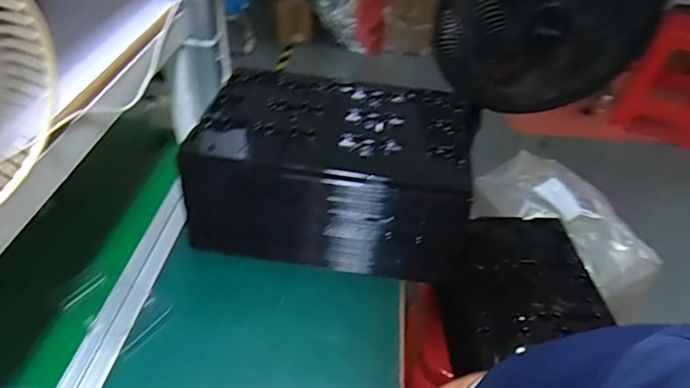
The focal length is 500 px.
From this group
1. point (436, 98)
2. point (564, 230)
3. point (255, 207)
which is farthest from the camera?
point (564, 230)

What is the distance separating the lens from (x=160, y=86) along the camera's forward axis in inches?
30.25

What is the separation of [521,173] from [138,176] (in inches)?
31.07

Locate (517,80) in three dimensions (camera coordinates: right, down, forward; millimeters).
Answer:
(333, -219, 967)

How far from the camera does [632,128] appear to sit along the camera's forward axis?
89.66 inches

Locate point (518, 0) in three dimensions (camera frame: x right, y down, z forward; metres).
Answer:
(0.270, -0.299, 0.779)

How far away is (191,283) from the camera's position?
59.7 cm

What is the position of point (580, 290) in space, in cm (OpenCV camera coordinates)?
(38.2, 15.6, 81.4)

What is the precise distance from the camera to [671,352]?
0.724ft

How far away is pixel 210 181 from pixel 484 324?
46.2 cm

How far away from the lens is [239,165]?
571 mm

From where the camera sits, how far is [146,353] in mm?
522

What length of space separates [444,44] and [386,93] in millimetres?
204

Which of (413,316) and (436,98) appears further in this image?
(413,316)

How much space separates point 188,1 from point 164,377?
48.9cm

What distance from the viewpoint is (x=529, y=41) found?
829mm

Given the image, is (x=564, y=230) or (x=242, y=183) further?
(x=564, y=230)

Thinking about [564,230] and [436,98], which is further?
[564,230]

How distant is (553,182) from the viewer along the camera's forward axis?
1.015m

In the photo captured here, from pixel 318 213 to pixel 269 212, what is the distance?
6.1 centimetres

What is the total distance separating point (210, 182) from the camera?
1.923 feet

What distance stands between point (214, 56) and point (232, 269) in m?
0.333

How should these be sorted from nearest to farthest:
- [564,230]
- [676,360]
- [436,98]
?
[676,360], [436,98], [564,230]
